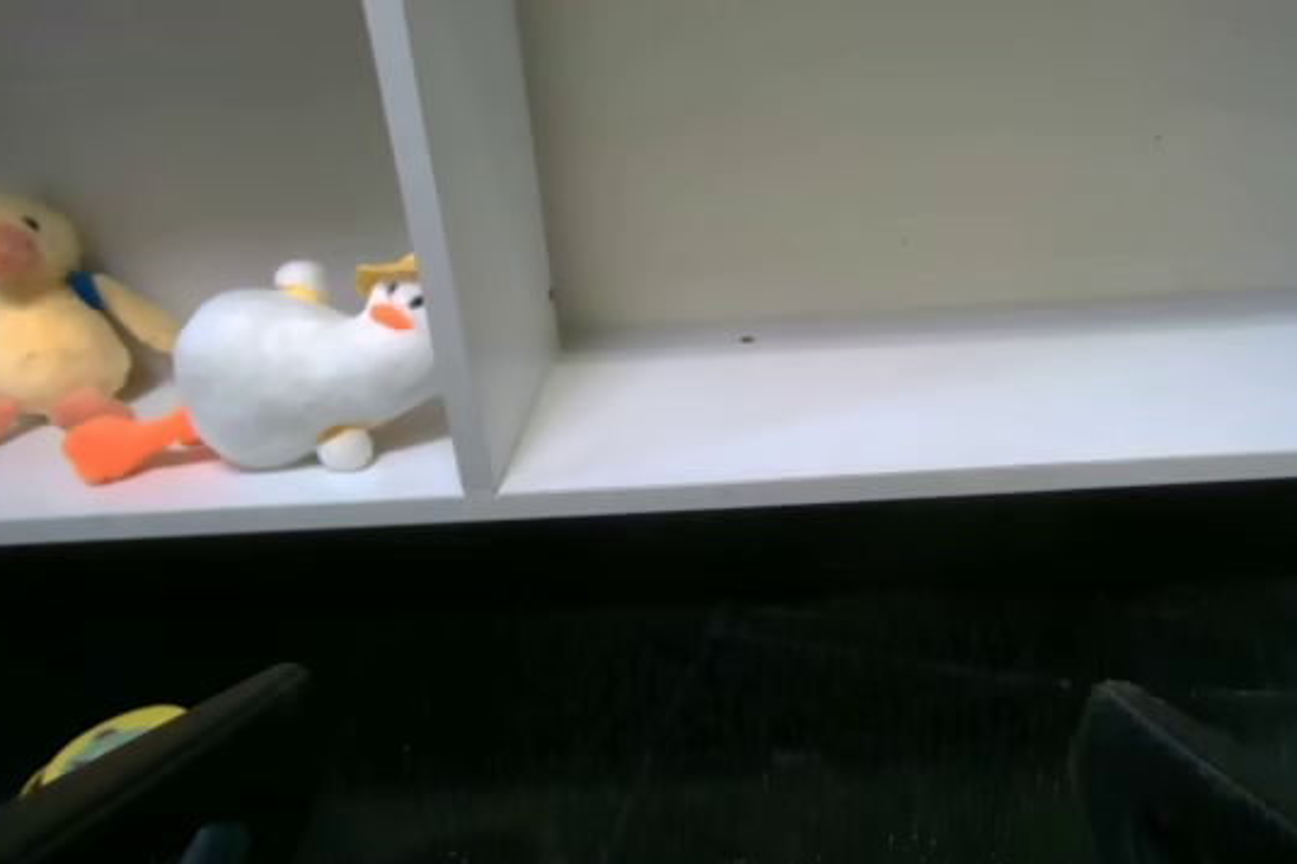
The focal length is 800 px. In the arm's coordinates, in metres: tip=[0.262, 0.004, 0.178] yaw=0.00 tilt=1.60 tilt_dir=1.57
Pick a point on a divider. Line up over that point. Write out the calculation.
Divider: at (465, 243)
Going straight down, the gripper lands: below the image
Offset right in the image ≈ -0.090 m
Offset up in the image ≈ 0.217 m
Image right, in the arm's axes = (cos(yaw), sin(yaw)) = (cos(0.00), sin(0.00)) = (1.000, 0.000)
Image up, in the arm's axes = (-sin(yaw), cos(yaw)) = (0.000, 1.000)
Move = offset right · image right + offset up · image up = -0.090 · (1.000, 0.000) + 0.217 · (0.000, 1.000) = (-0.090, 0.217) m
Goal = tip + move = (0.262, 0.004) + (-0.090, 0.217) = (0.172, 0.221) m
Distance to move = √((-0.090)² + 0.217²) = 0.235 m
Already lined up (within 0.02 m)? 0.235 ≥ 0.02, so no
